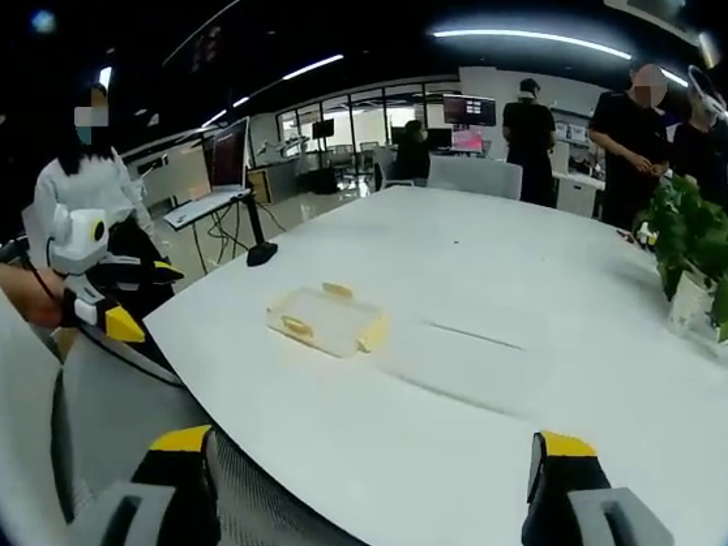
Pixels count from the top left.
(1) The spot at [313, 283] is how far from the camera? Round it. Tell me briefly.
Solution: The spot at [313, 283] sits 52cm from the camera.
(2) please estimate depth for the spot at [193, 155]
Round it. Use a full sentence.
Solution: The camera sees the spot at [193, 155] at a depth of 494cm.
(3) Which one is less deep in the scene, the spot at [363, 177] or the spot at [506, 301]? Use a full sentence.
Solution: Of the spot at [363, 177] and the spot at [506, 301], the one in front from the camera's view is the spot at [506, 301].
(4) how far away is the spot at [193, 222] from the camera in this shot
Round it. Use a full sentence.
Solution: The range from the camera to the spot at [193, 222] is 67cm.
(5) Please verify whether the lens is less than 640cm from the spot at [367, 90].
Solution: yes
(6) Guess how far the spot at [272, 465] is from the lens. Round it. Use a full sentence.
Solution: The range from the camera to the spot at [272, 465] is 21cm.
